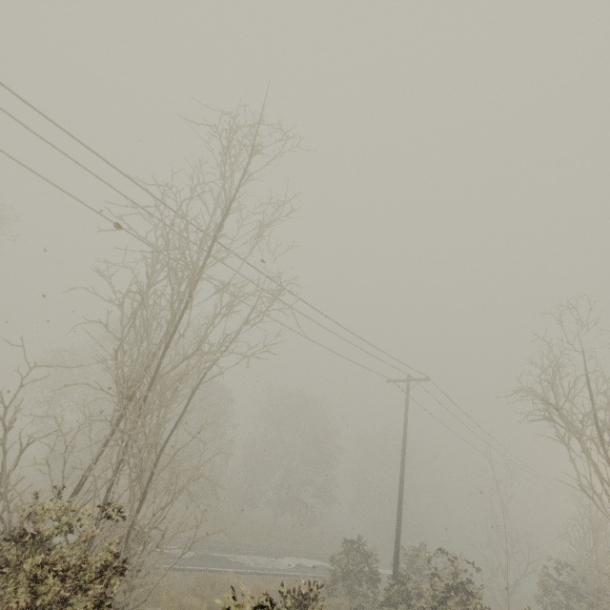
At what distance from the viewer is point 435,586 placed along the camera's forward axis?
10.7m

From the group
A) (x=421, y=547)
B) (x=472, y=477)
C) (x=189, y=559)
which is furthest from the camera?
(x=472, y=477)

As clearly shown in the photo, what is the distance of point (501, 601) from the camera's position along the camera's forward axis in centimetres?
2838

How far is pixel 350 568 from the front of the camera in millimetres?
16656

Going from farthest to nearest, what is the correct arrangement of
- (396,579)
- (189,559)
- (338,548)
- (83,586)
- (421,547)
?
(338,548)
(421,547)
(189,559)
(396,579)
(83,586)

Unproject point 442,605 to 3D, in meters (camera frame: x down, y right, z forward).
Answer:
(10.14, 4.65, 10.29)

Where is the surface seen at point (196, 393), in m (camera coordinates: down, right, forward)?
(8.88, -10.89, 30.70)

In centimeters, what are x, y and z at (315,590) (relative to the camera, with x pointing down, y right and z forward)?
(661, 25, 707)

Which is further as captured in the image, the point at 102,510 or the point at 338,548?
the point at 338,548

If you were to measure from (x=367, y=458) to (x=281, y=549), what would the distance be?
2817 cm

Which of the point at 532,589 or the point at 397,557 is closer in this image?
the point at 397,557

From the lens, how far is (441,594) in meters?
10.2

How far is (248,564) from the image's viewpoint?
1834 centimetres

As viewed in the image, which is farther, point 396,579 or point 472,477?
point 472,477
